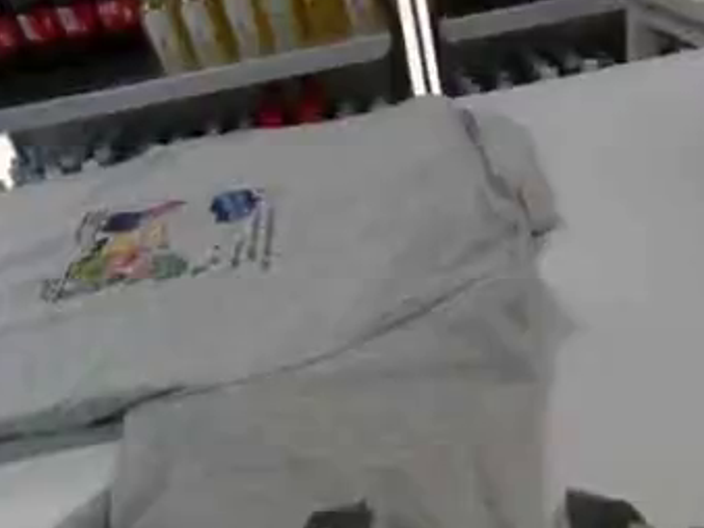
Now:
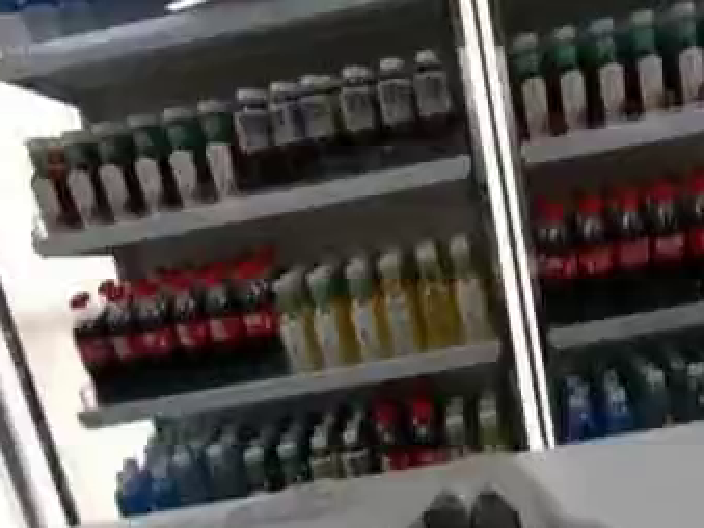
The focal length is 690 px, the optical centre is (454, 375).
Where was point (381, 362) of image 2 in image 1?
[262, 60]
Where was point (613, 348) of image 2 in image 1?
[508, 43]
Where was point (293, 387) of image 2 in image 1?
[168, 91]
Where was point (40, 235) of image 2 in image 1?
out of view
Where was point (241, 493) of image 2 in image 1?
hidden
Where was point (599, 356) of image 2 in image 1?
[493, 54]
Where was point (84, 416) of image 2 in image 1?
out of view
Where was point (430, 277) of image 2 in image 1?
out of view
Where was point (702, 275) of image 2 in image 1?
out of view
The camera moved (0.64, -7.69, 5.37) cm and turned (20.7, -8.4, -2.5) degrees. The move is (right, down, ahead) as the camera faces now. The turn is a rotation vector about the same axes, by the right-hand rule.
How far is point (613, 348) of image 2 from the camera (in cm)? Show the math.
Match in image 1: (508, 43)
Lens distortion: small
With the camera's turn undone = (508, 43) rotated by (-20.7, 8.4, 2.5) degrees = (611, 316)
Disparity in y = 316 - 348 = -32 px
Pixels from centre = 316 - 375 = -59 px
Depth = (focal length * move down - pixels from centre * move ahead) / disparity = (690 * (-7.69) - (-59) * 5.37) / (-32) = (-5306.1 - (-316.83)) / (-32) = -4989.27 / (-32) = 155.9 cm
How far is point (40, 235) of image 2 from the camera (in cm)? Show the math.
Match in image 1: out of view, so can't triangulate
Depth by eye ~ 139.1 cm
